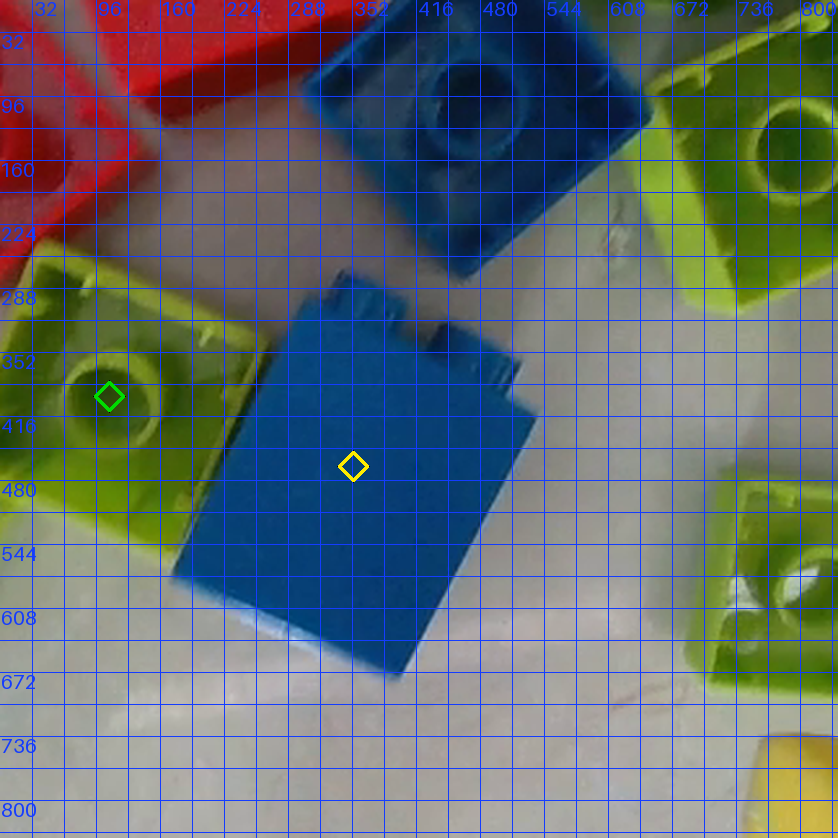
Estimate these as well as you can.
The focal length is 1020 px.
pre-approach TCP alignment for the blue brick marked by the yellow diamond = 0.000 m left and 0.012 m up
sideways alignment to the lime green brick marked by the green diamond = 0.032 m left
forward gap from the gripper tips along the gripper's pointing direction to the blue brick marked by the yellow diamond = 0.039 m
